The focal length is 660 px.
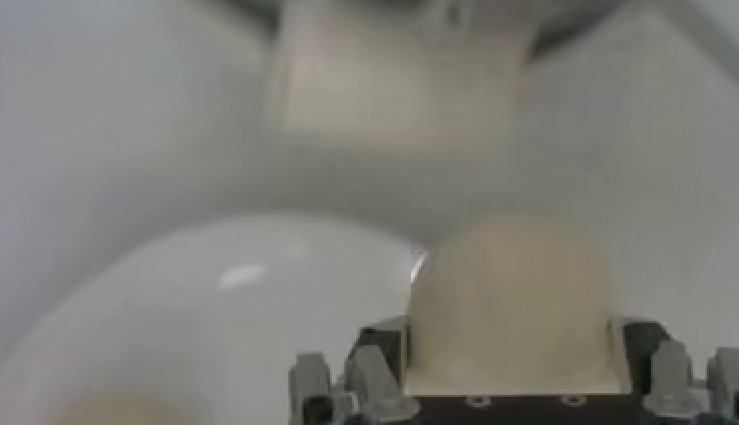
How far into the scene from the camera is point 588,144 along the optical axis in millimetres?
436

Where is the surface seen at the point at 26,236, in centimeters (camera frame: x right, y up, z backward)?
(-18.3, -1.2, -39.2)

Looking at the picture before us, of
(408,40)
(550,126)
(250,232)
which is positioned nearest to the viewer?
(408,40)

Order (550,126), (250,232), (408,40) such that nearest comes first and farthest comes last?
(408,40)
(250,232)
(550,126)

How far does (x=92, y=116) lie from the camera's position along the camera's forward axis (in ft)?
1.301

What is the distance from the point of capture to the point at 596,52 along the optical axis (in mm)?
438

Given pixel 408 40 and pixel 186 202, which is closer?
pixel 408 40

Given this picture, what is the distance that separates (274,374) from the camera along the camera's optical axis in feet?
1.324

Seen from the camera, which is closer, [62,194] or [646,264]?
[62,194]

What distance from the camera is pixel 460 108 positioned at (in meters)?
0.222

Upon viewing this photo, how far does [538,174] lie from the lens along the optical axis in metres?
0.431

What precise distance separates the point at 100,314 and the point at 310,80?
229mm

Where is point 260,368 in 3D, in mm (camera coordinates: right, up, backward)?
(-61, -90, -403)

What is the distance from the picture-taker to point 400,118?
219 mm

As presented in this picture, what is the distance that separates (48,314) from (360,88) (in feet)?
0.797

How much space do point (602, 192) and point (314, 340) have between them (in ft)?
0.700

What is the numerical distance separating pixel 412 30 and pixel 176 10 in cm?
23.5

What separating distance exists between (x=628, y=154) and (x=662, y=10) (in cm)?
11.1

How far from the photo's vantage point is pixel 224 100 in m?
0.406

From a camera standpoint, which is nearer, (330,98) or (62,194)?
(330,98)

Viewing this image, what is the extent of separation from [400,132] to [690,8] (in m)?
0.343

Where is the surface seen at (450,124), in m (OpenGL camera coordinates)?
(0.028, 0.030, -0.223)

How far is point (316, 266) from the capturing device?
0.399 m
